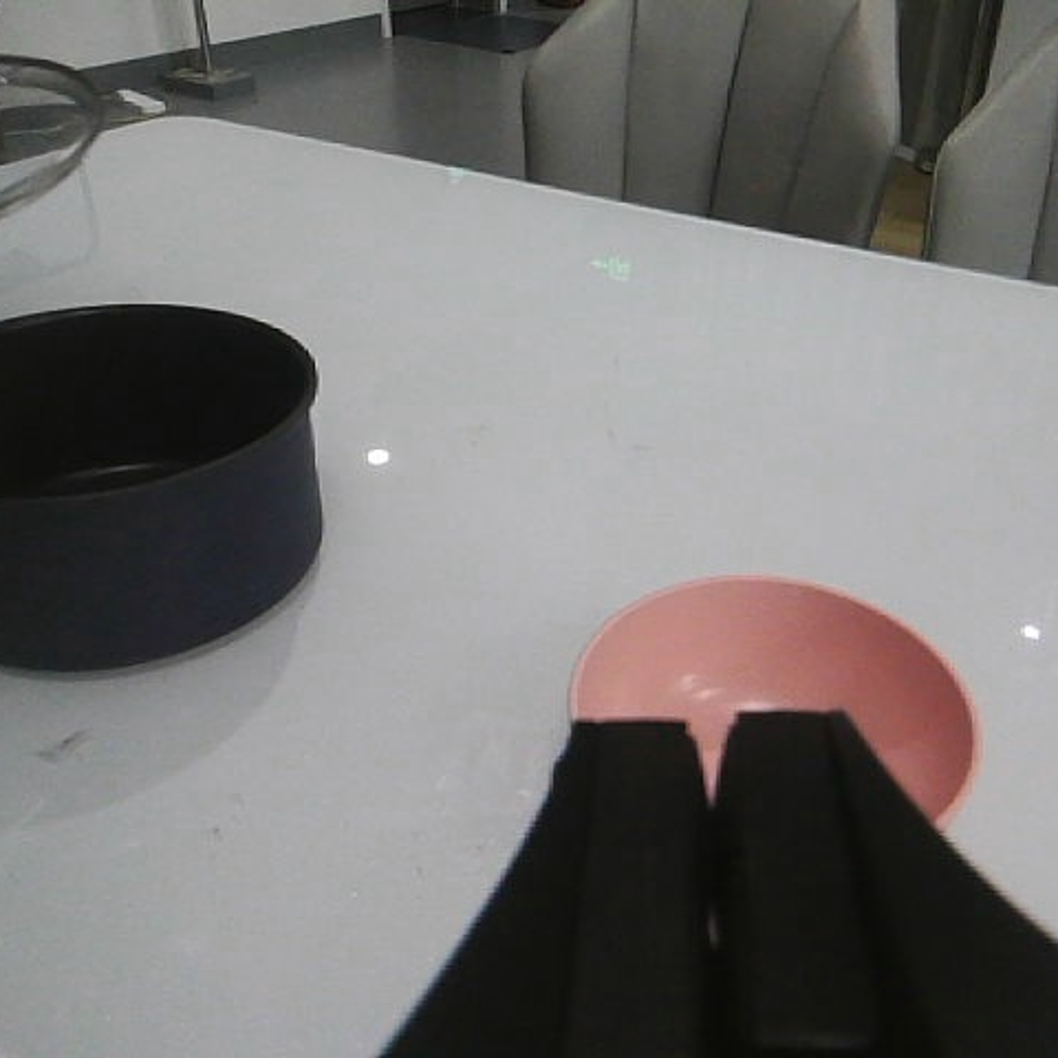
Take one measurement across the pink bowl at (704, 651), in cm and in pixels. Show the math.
Real span ≈ 13.1 cm
Opposite edges: (582, 658), (972, 718)
Apparent span = √((972 − 582)² + (718 − 658)²) = 395 px
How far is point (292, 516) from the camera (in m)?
0.447
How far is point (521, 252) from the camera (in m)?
0.838
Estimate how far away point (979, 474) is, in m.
0.602
